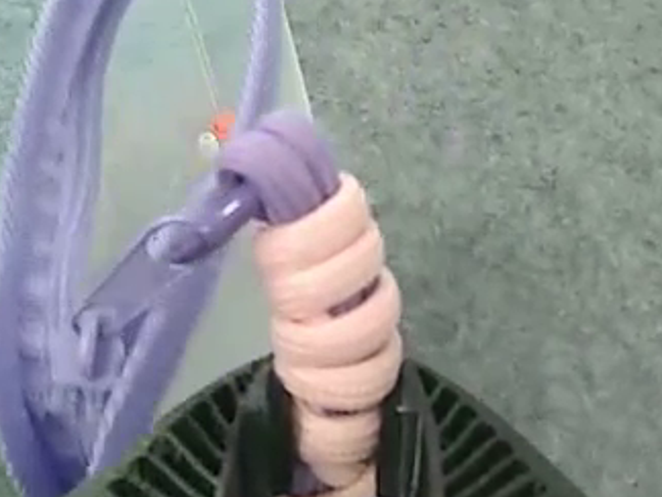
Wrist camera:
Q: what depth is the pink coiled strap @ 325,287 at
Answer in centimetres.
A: About 10.9 cm
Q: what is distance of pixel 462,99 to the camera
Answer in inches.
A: About 15.5 in
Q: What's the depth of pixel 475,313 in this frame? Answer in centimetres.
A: About 36.3 cm
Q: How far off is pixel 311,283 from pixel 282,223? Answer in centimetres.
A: About 0.8 cm
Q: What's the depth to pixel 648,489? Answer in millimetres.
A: About 348 mm
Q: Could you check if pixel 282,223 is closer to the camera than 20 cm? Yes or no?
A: Yes
